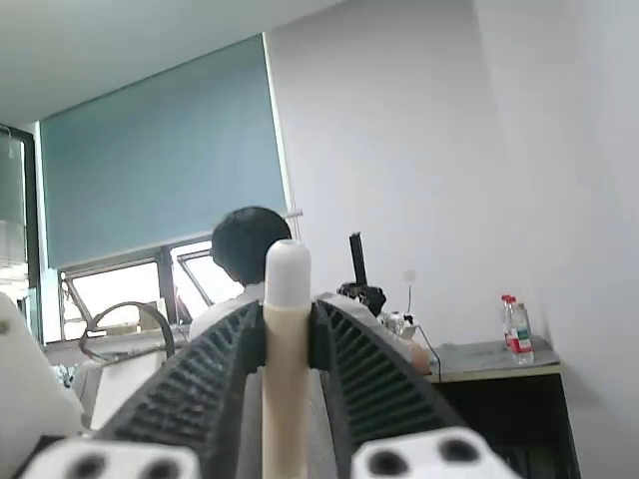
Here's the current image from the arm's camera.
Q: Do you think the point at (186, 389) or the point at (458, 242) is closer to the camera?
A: the point at (186, 389)
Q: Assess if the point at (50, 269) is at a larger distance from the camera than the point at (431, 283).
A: yes
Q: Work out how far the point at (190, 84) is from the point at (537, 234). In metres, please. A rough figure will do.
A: around 1.9 m
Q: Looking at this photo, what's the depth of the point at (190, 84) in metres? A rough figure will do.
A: around 2.4 m
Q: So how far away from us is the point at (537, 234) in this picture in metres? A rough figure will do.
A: around 1.7 m
